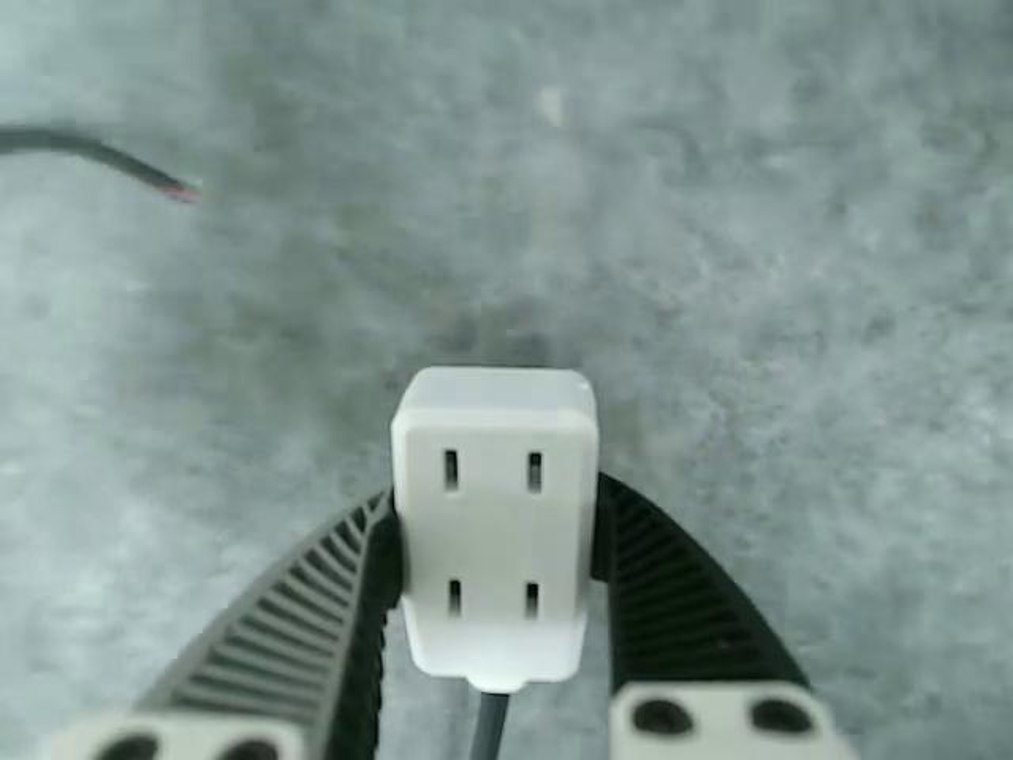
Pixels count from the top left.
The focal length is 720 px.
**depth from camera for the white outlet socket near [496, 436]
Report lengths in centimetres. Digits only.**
10.6

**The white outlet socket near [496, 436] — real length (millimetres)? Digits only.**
56

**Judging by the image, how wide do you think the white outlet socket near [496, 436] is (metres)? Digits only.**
0.030

